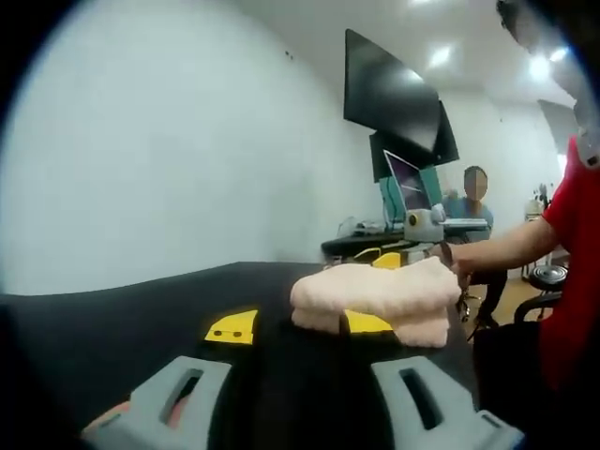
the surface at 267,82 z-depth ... 921 millimetres
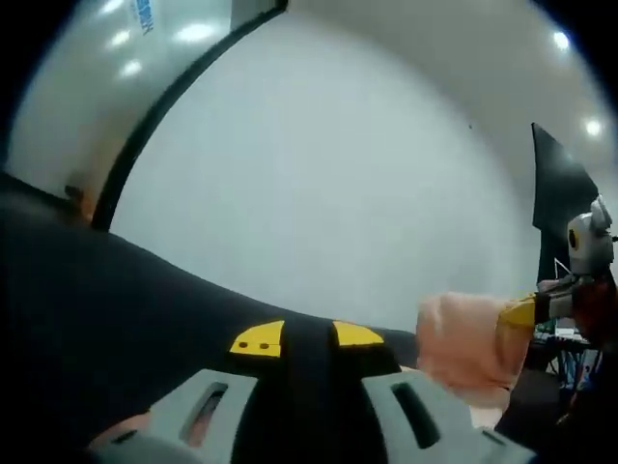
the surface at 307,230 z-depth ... 642 millimetres
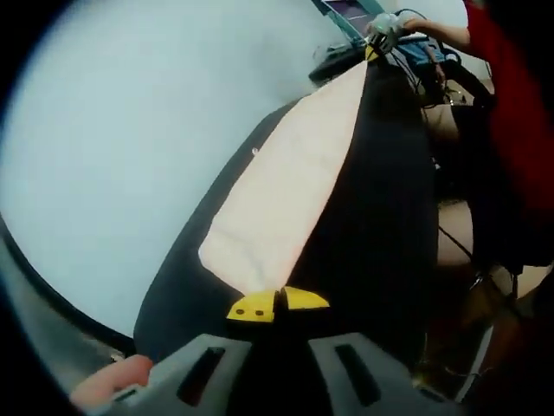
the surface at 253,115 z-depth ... 823 millimetres
